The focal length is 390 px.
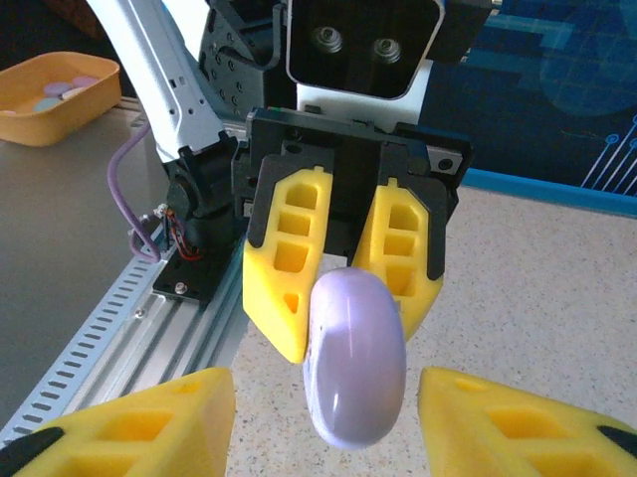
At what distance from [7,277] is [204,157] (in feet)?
0.945

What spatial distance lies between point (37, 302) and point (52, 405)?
135 mm

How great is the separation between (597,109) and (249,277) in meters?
0.707

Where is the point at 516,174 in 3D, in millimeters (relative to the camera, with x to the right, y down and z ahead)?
(362, -126, 715)

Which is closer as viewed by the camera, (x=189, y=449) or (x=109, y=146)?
(x=189, y=449)

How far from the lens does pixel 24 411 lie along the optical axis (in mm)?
352

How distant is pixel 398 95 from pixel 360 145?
2.6 cm

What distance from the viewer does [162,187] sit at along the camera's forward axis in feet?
1.976

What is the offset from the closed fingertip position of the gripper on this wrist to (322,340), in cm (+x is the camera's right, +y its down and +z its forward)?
(-0.1, -1.0, 0.4)

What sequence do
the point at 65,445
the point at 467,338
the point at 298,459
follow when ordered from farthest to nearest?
the point at 467,338, the point at 298,459, the point at 65,445

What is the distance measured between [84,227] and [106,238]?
4.3 centimetres

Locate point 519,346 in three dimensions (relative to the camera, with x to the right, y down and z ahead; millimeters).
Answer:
(228, 119, 443)

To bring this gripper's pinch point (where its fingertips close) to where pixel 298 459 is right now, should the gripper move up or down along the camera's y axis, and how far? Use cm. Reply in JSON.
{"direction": "down", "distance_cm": 15.8}

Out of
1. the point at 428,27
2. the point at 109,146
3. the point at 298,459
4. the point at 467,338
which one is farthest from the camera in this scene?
the point at 109,146

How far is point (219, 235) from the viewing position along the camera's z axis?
0.468 meters

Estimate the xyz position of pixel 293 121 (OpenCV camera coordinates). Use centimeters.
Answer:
(-1.1, -4.7, 15.3)

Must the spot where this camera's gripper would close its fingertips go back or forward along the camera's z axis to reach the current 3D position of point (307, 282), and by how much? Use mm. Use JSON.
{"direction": "forward", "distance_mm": 28}

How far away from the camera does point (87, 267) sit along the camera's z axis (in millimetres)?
475

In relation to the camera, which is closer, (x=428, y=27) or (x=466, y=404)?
(x=466, y=404)

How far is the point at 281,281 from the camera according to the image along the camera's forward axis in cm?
12.0

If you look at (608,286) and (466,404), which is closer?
(466,404)

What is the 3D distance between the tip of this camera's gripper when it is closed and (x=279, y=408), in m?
0.309

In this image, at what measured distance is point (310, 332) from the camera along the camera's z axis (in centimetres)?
11.3

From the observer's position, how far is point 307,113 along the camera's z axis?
0.526 feet

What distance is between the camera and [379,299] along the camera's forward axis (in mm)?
99

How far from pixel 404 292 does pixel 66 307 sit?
0.440 metres

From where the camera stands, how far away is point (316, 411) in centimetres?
10.0
